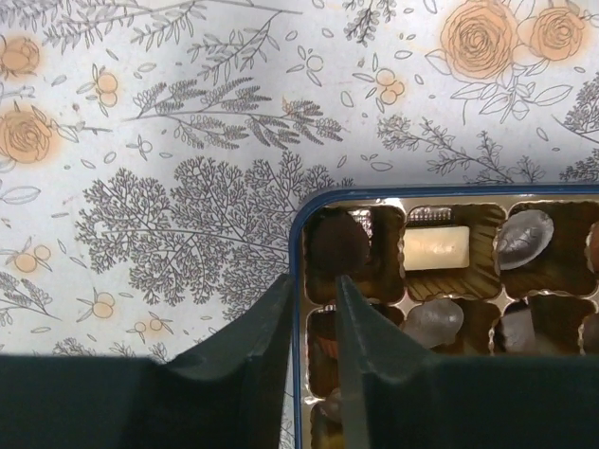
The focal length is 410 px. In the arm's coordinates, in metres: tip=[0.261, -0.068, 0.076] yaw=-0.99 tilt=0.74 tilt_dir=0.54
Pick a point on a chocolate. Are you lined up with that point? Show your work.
Chocolate: pixel (339, 239)
Spot straight below the gripper: (313, 268)
Gap right in the image ≈ 0.012 m
Gap up in the image ≈ 0.011 m
Image right, in the arm's axes = (cos(yaw), sin(yaw)) = (cos(-0.99), sin(-0.99)) = (0.549, -0.836)
Image up, in the arm's axes = (-sin(yaw), cos(yaw)) = (0.836, 0.549)
Move = gap right × image right + gap up × image up = 0.012 × (0.549, -0.836) + 0.011 × (0.836, 0.549) = (0.016, -0.004) m
Target = tip + move = (0.261, -0.068) + (0.016, -0.004) = (0.277, -0.072) m
Length of the move = √(0.016² + (-0.004)²) = 0.016 m
Lined up (within 0.02 m)? 0.016 < 0.02, so yes
